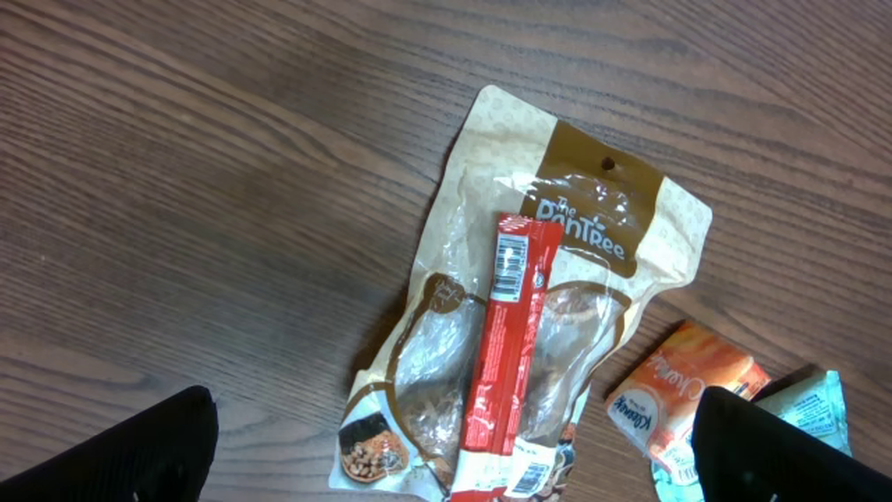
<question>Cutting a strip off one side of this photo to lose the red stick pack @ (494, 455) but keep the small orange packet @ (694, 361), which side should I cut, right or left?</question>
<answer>Left</answer>
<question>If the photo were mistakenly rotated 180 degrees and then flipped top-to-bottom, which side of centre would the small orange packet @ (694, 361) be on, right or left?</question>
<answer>Left</answer>
